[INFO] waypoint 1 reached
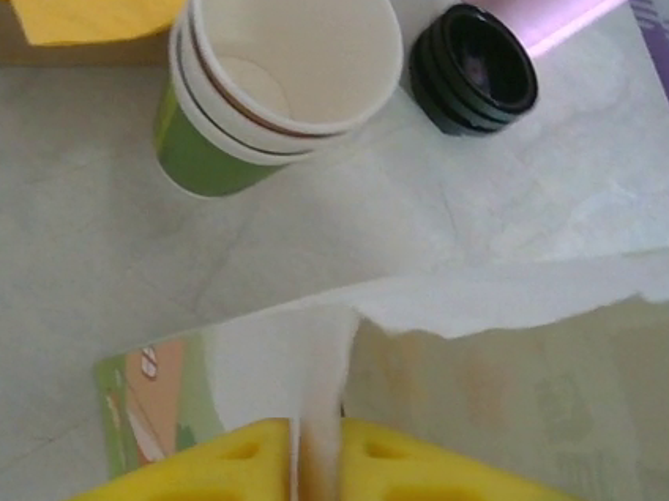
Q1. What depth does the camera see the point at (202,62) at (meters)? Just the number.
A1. 0.221

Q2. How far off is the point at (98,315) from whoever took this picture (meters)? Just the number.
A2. 0.314

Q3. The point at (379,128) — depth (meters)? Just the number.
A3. 0.421

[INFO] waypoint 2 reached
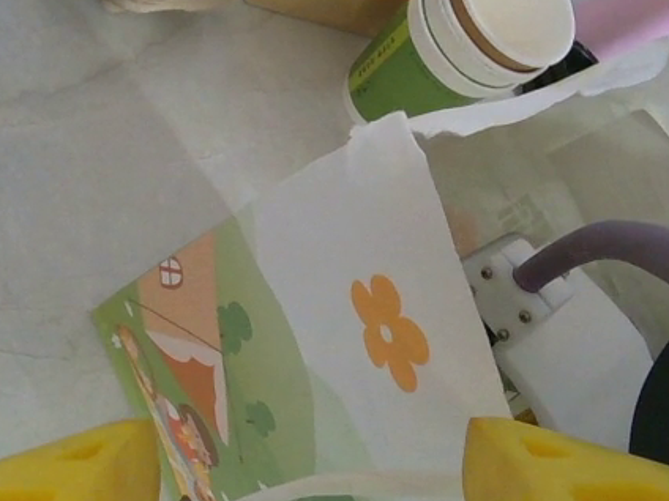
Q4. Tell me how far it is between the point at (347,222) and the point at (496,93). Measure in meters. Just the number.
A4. 0.269

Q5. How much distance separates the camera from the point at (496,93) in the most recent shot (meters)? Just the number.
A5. 0.366

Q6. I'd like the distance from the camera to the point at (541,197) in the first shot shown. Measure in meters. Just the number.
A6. 0.479

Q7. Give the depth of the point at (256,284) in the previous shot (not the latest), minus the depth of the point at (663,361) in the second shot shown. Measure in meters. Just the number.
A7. 0.254

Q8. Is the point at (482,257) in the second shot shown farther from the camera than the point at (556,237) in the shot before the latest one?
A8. Nope.

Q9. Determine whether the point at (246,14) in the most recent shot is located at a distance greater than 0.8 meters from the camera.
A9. Nope.

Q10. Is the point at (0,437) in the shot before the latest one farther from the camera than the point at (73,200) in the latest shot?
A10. Nope.

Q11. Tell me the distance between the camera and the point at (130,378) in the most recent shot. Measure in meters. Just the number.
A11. 0.305

